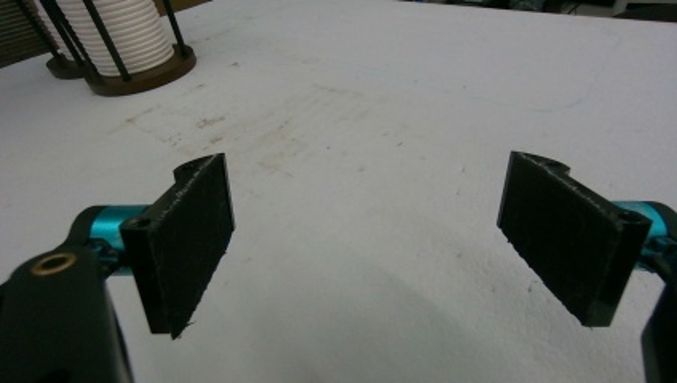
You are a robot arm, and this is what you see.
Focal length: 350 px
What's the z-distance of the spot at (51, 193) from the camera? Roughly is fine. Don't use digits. Twenty-two centimetres
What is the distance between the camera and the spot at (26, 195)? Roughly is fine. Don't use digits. Twenty-two centimetres
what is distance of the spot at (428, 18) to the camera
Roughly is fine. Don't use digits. Thirty-nine centimetres
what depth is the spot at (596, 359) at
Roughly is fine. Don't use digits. Eleven centimetres
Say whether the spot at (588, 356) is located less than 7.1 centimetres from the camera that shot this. Nope
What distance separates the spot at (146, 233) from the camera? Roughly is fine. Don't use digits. Seven centimetres
